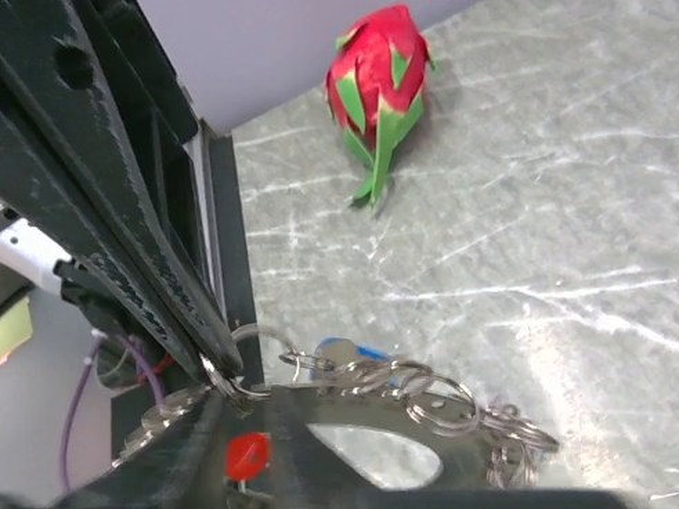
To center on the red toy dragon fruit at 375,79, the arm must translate right.
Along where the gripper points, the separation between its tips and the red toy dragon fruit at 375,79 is 0.387m.
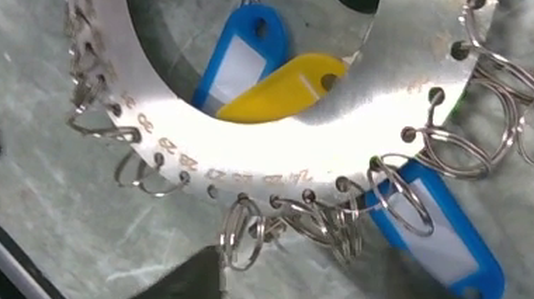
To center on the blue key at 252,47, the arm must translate left.
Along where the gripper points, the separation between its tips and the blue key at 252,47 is 0.051m.
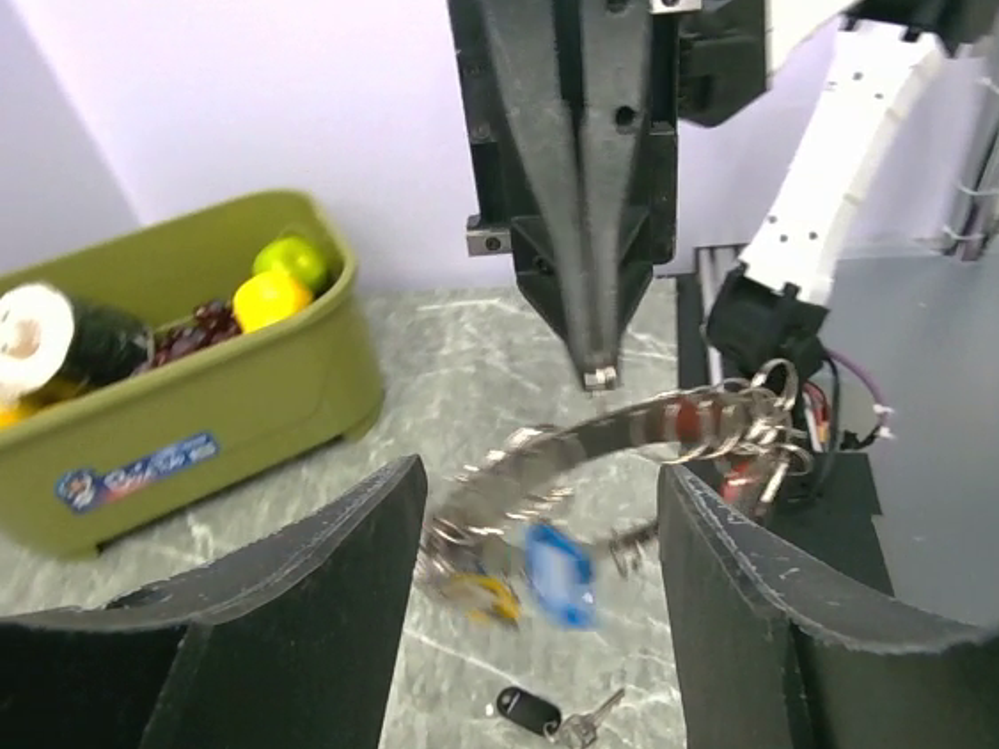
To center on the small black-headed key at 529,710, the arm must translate left.
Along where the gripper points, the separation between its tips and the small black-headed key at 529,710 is 0.052m.
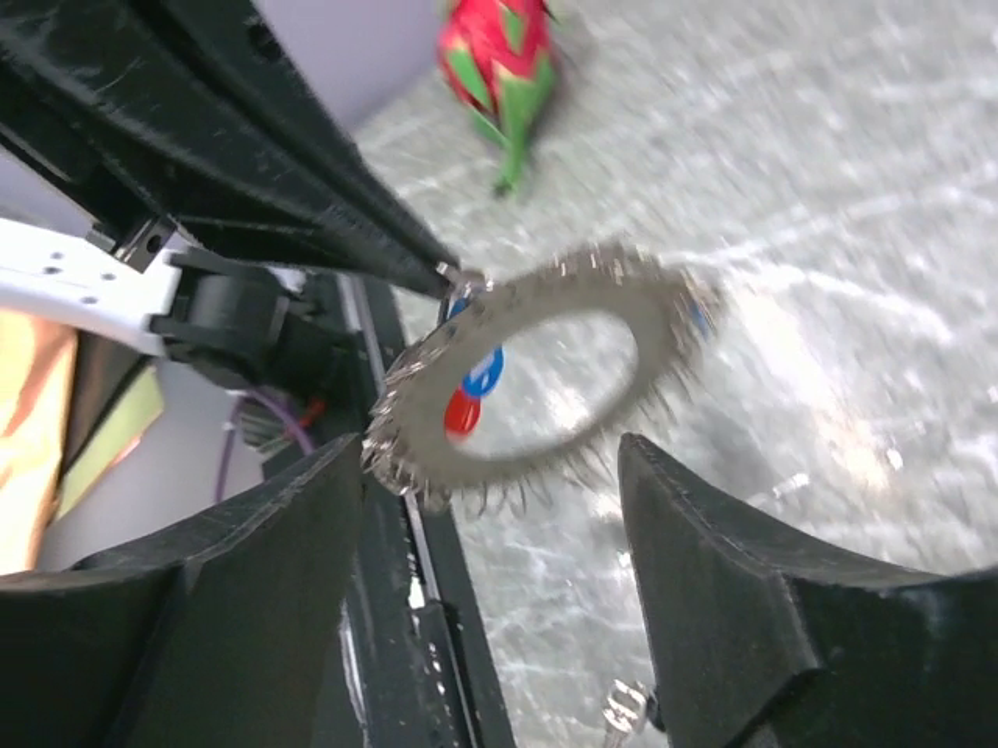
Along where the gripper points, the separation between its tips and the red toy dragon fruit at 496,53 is 0.392m.
